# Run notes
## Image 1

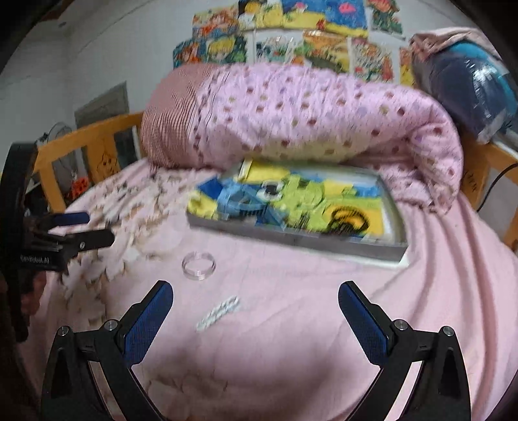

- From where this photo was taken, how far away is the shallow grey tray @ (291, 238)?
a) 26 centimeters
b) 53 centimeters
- a)
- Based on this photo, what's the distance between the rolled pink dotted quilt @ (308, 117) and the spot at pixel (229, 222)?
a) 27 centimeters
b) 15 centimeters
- a)
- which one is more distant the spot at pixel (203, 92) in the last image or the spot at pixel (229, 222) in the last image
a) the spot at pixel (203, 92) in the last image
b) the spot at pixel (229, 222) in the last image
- a)
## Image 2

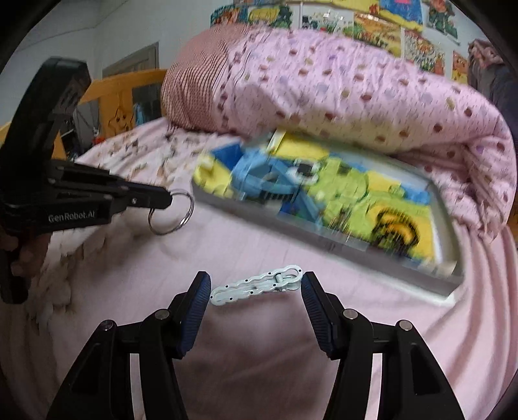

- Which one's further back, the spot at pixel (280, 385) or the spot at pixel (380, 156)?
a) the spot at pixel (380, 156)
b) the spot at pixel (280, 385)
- a)
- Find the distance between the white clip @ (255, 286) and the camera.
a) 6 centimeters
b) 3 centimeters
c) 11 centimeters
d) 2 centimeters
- c)
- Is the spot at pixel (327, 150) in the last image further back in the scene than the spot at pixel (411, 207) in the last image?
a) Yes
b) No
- a)
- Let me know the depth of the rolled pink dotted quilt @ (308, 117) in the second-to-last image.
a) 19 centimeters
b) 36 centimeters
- b)
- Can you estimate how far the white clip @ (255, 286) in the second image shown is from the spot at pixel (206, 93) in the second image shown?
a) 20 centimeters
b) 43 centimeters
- b)
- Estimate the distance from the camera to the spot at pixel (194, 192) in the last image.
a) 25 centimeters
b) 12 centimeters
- a)
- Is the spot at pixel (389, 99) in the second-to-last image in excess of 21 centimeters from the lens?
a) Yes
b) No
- a)
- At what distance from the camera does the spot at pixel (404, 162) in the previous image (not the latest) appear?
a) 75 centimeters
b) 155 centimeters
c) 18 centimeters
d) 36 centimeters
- d)
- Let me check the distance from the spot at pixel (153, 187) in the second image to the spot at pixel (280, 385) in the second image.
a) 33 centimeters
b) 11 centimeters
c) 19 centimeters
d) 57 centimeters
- c)
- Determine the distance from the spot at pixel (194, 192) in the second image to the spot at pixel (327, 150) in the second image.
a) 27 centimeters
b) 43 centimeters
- a)
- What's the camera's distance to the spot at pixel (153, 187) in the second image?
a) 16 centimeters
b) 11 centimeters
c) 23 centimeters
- a)
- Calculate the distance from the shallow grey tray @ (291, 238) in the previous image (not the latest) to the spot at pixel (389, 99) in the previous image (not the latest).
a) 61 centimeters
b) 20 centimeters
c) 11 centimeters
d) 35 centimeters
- d)
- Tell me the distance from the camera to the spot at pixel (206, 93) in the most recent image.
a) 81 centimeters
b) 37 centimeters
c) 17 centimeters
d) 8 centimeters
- b)
